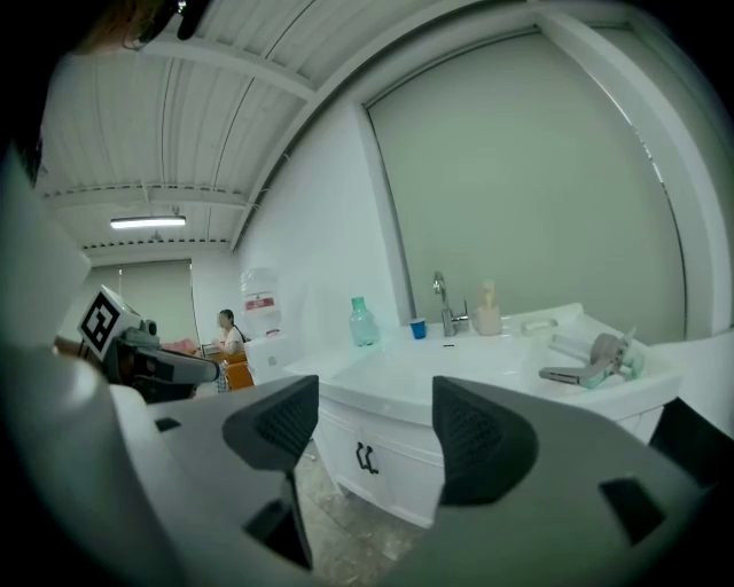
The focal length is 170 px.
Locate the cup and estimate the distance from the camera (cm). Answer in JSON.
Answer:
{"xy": [419, 329], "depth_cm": 69.6}

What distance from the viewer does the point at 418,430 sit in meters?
0.284

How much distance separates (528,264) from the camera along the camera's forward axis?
58.1cm

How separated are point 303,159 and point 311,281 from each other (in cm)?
118.7

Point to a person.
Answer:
(227,334)

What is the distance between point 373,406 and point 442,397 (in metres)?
0.317

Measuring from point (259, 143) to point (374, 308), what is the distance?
7.212 ft

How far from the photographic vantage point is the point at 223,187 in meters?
1.822

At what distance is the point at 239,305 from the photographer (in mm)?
3343

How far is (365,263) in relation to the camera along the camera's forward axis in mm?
967

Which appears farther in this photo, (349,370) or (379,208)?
(379,208)

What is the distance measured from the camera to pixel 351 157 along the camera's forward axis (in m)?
0.973

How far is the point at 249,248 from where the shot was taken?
2.623 metres

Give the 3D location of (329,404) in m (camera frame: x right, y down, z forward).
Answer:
(-0.127, 0.353, 0.464)

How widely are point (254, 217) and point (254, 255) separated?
64.3 centimetres

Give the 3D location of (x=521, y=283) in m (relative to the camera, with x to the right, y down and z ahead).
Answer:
(0.644, -0.023, 0.604)

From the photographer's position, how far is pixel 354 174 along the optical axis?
0.962 metres

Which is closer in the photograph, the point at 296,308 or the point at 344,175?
the point at 344,175

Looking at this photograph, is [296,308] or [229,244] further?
[229,244]
